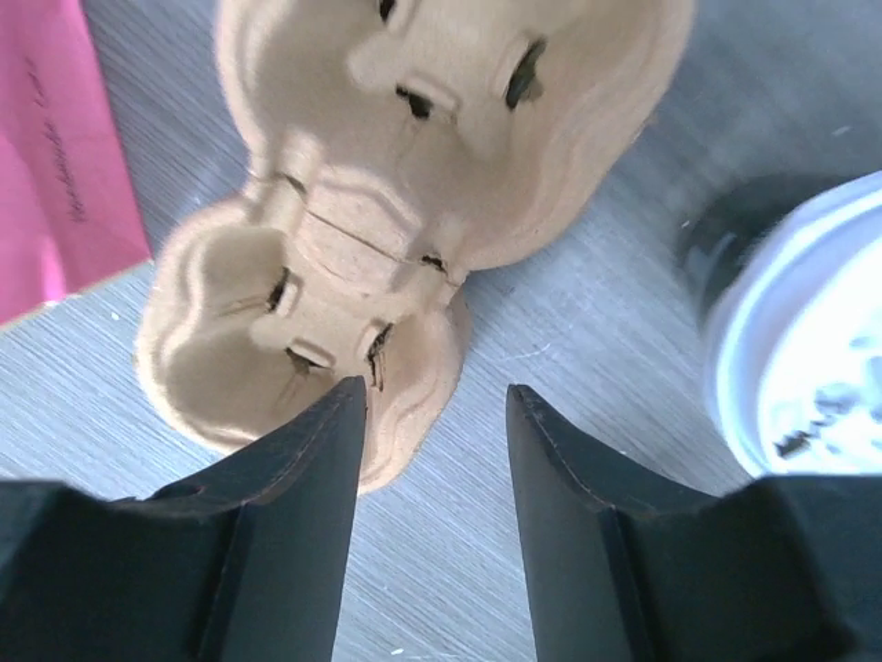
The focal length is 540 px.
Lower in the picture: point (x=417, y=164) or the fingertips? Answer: the fingertips
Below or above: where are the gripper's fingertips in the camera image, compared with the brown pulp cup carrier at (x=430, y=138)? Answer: below
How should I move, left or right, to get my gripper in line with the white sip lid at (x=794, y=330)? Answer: right
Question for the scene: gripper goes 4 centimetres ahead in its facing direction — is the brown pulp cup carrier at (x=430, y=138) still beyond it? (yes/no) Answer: yes
